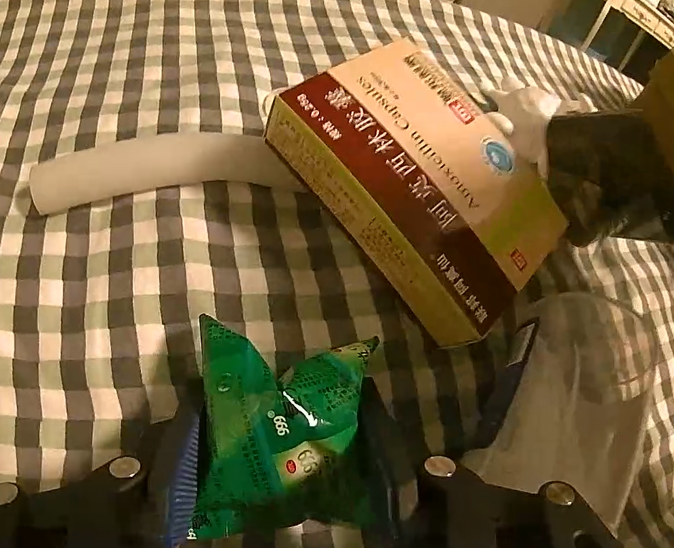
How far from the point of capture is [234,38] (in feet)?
0.663

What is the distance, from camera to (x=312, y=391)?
0.098 metres

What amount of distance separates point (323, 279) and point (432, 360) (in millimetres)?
49

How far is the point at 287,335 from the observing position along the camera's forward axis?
5.28 inches

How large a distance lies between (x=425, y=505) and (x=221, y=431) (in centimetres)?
4.9

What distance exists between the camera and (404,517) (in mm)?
68

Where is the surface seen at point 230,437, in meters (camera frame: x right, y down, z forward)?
(-0.024, 0.038, 0.090)

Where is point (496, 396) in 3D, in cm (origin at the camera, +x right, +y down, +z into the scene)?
(5.2, 3.8, 12.3)

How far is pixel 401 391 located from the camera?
13.7 centimetres

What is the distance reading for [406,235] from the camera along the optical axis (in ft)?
0.410

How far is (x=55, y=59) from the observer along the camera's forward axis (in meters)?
0.168

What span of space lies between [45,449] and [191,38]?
8.29 inches

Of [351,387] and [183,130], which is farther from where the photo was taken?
[183,130]

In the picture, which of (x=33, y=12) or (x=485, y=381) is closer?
(x=485, y=381)

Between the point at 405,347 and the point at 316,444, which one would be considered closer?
the point at 316,444

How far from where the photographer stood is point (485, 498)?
7.1cm

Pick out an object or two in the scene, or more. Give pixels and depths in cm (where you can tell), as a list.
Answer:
- white foam tube [153,171]: 14.7 cm
- medicine box [405,185]: 13.0 cm
- green sachet [282,429]: 9.0 cm
- clear plastic container [573,395]

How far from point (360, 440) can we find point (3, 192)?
162mm
